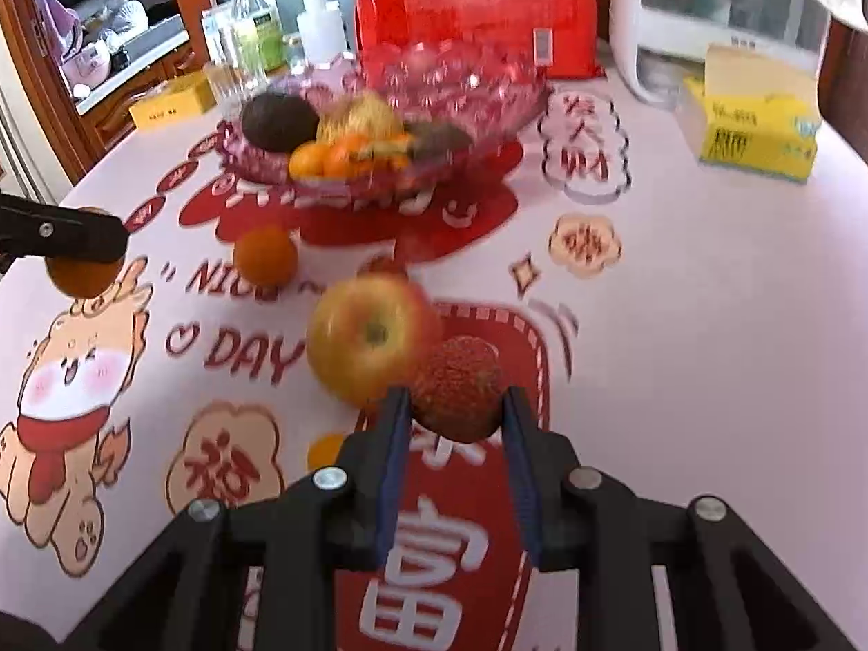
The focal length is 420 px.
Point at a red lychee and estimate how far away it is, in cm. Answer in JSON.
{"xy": [458, 390], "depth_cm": 10.8}
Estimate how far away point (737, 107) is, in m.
0.298
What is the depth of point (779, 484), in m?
0.154
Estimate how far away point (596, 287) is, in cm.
25.0
